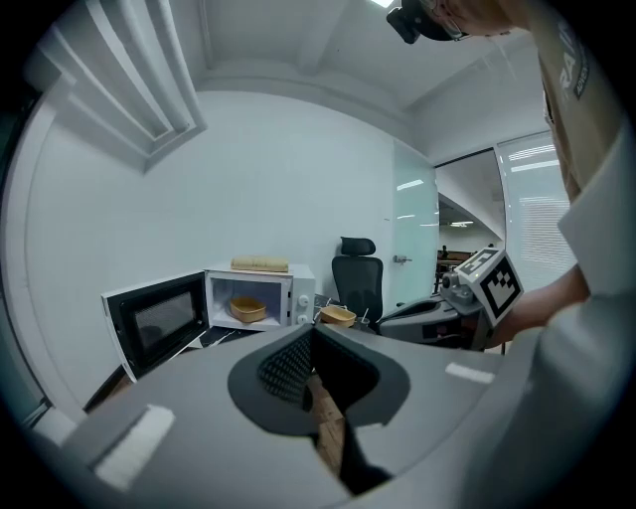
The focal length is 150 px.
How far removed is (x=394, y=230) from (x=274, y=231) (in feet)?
3.952

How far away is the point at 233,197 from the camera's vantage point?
1.010 metres

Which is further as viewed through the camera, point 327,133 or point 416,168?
point 416,168

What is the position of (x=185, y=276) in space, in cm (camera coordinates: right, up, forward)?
(-41.3, -7.4, 37.8)

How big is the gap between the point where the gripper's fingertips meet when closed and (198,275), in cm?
53.3

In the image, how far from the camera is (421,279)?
5.438 ft

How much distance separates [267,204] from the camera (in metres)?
1.101

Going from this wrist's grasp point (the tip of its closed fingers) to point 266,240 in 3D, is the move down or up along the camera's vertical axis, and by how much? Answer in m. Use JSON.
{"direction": "up", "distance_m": 0.156}

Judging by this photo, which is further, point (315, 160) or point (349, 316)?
point (315, 160)

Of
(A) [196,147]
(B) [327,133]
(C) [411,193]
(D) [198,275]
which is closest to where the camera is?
(D) [198,275]

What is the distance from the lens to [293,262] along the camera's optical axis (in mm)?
1201

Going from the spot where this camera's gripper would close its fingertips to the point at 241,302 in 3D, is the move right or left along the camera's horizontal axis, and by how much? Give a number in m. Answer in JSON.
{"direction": "left", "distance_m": 0.352}

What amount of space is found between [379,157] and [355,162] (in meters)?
0.347

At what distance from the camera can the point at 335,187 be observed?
126.6cm

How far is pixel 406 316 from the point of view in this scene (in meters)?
0.178

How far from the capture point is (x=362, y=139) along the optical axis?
132.7cm

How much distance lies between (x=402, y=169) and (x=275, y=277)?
1.866 meters

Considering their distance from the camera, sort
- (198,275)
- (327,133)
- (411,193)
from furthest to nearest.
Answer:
(411,193), (327,133), (198,275)

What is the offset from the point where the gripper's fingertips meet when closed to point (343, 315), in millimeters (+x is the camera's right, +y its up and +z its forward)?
(118, -250, 582)

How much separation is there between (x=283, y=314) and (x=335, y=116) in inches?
70.86

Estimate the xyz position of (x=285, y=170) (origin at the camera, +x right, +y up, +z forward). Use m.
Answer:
(-0.258, 0.676, 1.120)

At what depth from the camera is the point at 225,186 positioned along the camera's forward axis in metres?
0.983

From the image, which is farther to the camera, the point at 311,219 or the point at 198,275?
the point at 311,219

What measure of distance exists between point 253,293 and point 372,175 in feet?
4.889

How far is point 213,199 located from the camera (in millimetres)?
963

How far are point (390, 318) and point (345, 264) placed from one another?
38.57 inches

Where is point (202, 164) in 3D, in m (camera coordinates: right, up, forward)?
(-0.903, 0.698, 0.905)
